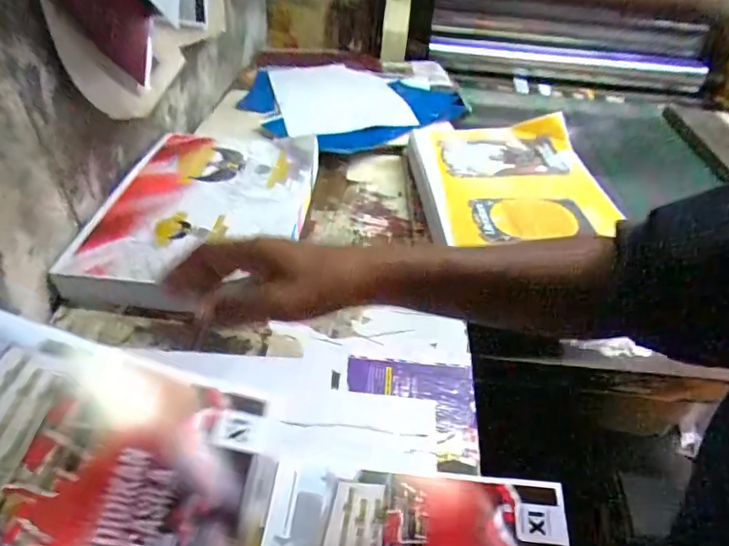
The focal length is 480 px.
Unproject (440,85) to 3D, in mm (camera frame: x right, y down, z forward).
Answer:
(258, -639, 1626)

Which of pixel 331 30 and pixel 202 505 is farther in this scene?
pixel 331 30

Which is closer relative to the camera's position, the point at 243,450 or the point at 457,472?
the point at 243,450

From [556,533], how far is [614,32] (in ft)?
7.060

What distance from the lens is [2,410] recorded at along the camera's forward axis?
400 millimetres

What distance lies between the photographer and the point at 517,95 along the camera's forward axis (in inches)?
75.10

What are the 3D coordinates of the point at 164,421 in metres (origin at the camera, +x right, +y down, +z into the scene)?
(-0.196, 0.145, 0.467)

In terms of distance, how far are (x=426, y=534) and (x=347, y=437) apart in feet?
0.467

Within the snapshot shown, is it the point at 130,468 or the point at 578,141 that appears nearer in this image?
the point at 130,468

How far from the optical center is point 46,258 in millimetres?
686

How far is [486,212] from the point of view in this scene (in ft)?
2.769

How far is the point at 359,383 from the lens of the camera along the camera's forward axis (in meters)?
0.655

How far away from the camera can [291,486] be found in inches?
20.94

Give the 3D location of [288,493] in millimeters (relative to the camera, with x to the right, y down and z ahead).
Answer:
(-84, 244, 526)

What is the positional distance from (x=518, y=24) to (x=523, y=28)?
3.1 centimetres

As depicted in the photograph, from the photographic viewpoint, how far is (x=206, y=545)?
417 millimetres

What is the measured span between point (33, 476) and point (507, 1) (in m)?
2.179

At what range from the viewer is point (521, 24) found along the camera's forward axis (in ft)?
6.680

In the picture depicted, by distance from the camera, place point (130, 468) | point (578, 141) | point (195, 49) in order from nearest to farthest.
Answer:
point (130, 468)
point (195, 49)
point (578, 141)

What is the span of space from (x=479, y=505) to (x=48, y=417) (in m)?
0.440

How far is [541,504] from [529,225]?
1.501 feet

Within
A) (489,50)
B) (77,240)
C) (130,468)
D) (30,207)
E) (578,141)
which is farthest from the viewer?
(489,50)

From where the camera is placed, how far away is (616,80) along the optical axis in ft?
6.228
